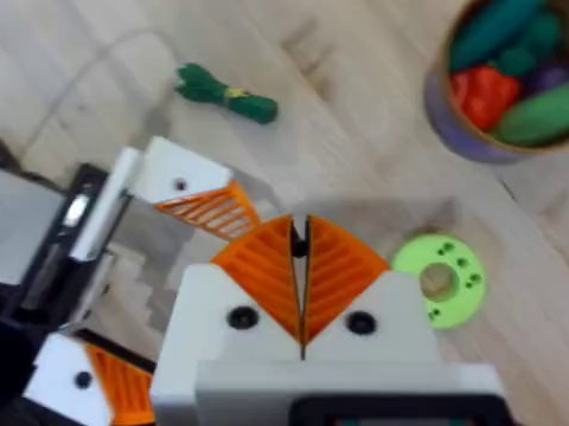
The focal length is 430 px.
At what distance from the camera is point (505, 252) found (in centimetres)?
42.4

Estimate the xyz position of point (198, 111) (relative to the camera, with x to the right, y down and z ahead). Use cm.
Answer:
(-8.7, -10.3, 43.9)

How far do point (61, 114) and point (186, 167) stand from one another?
0.258 meters

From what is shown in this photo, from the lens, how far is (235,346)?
12.9cm

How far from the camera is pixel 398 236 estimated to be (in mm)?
429

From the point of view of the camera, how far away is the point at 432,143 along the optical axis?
426 mm

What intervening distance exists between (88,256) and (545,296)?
411 mm

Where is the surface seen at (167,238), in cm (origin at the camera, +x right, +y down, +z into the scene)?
(-11.9, 2.6, 44.4)

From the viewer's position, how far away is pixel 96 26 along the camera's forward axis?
443 mm

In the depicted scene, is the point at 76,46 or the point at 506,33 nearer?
the point at 506,33

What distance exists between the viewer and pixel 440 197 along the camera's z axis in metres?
0.427

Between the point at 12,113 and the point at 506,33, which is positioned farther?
the point at 12,113

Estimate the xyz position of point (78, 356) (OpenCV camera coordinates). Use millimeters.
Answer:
(-121, 85, 258)

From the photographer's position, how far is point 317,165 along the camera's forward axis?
1.420 feet

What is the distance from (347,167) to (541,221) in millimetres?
196

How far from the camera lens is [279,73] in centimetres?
43.3

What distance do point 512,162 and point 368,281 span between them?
327 millimetres

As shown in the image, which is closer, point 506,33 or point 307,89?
point 506,33

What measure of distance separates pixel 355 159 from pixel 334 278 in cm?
28.4

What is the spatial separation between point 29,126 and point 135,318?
0.746 feet

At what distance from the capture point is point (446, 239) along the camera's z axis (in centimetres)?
40.7
